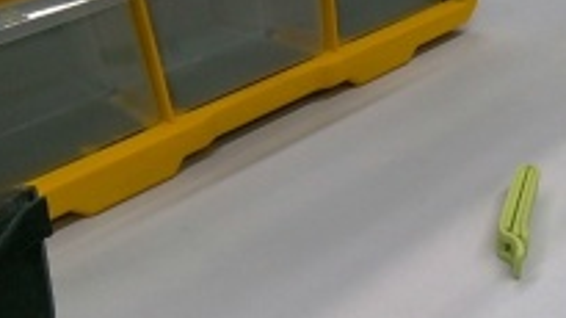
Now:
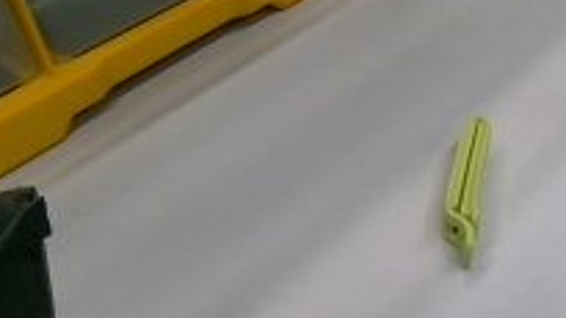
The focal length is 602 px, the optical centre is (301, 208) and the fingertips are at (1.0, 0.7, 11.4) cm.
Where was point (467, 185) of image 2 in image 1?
[518, 211]
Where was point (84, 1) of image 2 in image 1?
[194, 71]
